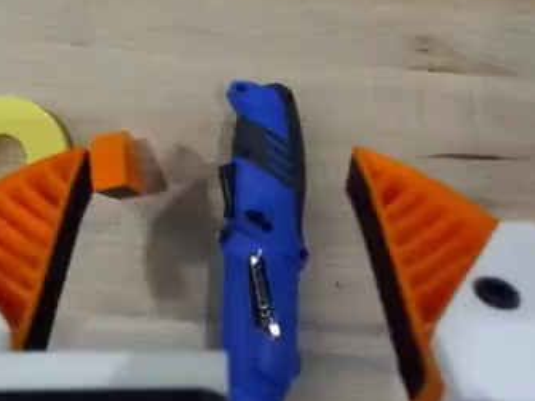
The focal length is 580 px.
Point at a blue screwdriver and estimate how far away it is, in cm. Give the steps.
Location: (257, 245)
Opposite edges: (221, 251), (307, 251)
Size in pixels = 307 - 221 = 86 px
True size ~ 5.3 cm
Depth = focal length * true size / size in pixels = 580 * 5.3 / 86 = 35.7 cm
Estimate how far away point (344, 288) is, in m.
0.39
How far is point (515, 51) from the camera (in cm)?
41.3
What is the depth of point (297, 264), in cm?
35.6
